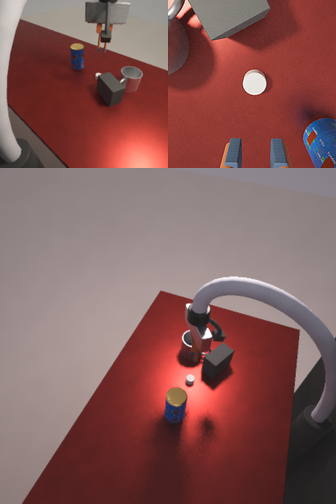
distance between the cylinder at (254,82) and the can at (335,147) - 124 millimetres
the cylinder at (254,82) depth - 207 millimetres
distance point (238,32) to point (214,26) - 83 millimetres
